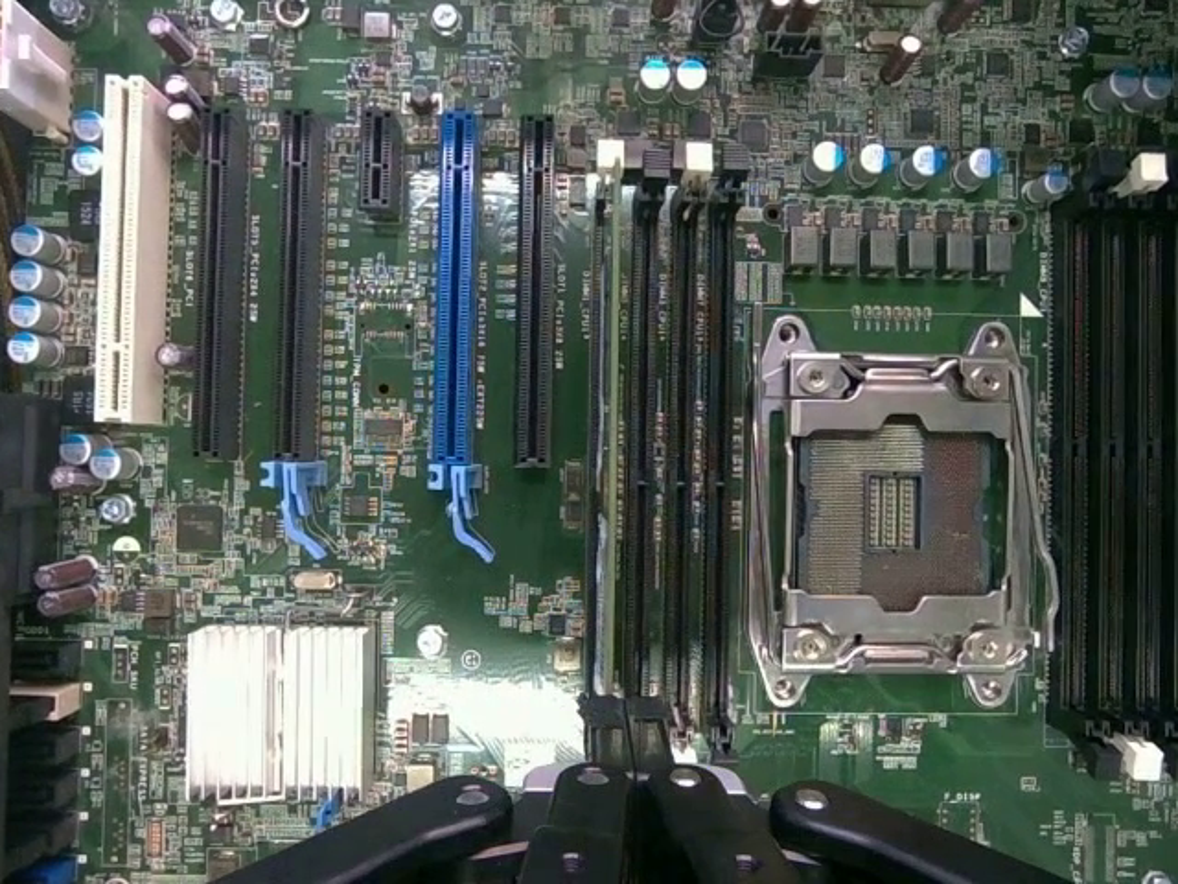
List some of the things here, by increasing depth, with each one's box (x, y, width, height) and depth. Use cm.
1. silver metal heatsink: [186, 626, 189, 179]; 18.1 cm
2. green motherboard: [17, 0, 1161, 884]; 19.4 cm

